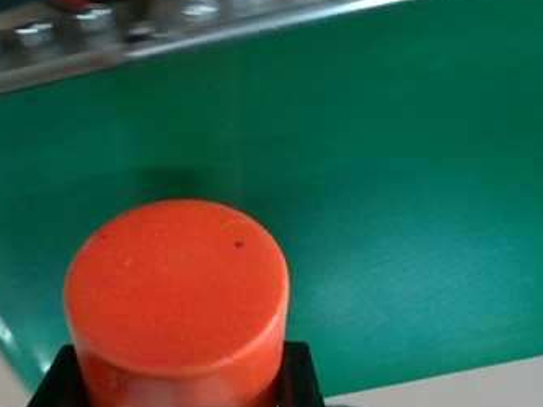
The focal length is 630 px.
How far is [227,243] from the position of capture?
0.447 feet

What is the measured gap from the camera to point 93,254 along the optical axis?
0.437 ft

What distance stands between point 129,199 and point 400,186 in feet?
0.25

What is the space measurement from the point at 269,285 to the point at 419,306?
3.78 inches

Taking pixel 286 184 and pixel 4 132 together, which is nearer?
pixel 4 132

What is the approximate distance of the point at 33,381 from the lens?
21.9cm

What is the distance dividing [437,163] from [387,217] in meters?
0.02

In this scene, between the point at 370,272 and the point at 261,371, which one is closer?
the point at 261,371

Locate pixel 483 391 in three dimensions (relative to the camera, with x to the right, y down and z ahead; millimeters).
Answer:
(121, 107, 384)

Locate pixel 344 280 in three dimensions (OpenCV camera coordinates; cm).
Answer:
(2.2, 2.3, 20.0)

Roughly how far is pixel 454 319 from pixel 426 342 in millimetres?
13

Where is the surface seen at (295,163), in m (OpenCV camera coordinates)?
(0.006, -0.011, 0.170)

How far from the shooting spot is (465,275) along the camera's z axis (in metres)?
0.20

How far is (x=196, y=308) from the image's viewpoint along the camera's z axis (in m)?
0.12

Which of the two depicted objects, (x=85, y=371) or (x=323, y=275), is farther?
(x=323, y=275)

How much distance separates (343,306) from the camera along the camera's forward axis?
8.18 inches

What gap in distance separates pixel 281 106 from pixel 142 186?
44 mm

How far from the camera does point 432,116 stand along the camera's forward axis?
0.541 ft

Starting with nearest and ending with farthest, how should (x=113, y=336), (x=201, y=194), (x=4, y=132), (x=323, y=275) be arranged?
1. (x=113, y=336)
2. (x=4, y=132)
3. (x=201, y=194)
4. (x=323, y=275)

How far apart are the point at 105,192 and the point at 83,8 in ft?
0.16

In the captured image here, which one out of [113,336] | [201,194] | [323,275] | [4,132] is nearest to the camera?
[113,336]

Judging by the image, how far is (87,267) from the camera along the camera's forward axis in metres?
0.13

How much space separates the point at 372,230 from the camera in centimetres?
18.9
